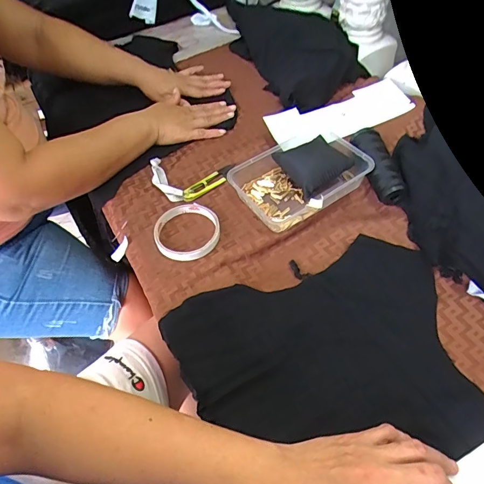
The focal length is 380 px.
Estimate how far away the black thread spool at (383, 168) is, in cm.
51.6
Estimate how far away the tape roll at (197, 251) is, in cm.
48.9
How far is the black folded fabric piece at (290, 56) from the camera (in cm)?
71.9
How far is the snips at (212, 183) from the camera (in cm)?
54.5
